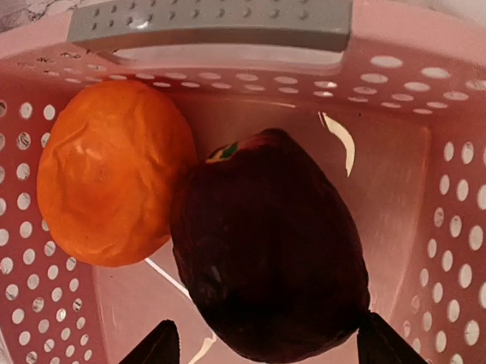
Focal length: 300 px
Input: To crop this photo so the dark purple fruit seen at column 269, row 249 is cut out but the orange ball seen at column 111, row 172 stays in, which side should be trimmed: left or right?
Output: Right.
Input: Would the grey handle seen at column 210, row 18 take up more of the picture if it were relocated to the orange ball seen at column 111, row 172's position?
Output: No.
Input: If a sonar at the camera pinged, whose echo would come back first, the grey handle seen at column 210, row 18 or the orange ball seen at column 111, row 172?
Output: The grey handle.
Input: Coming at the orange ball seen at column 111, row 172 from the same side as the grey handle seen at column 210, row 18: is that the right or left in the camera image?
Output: Right.
